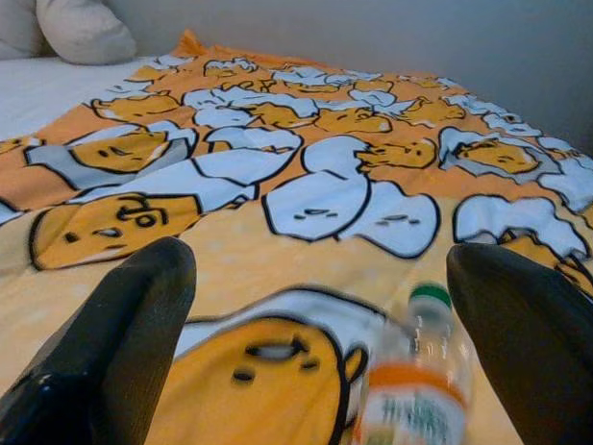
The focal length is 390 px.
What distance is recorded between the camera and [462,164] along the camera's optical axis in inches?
20.35

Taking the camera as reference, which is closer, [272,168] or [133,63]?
[272,168]

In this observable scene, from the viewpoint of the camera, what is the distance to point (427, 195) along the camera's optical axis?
0.42m

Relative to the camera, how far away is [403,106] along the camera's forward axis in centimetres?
78.5

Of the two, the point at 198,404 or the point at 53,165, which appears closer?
the point at 198,404

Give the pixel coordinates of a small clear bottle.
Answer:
[414, 380]

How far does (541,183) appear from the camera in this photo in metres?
0.48

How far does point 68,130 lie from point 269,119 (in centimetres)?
29.8

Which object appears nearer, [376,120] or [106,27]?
[376,120]

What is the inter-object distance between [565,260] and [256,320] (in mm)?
284

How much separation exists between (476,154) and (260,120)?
33.3 centimetres

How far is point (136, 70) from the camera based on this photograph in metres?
0.90

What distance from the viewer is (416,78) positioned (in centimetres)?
102.2

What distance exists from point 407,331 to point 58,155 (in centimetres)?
41.4

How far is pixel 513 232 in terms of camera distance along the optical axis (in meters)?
0.37

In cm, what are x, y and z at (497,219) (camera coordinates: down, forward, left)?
(-0.3, 39.2, -20.1)

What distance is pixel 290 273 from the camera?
0.978 ft

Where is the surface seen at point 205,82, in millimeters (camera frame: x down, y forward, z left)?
(-302, 836, 197)
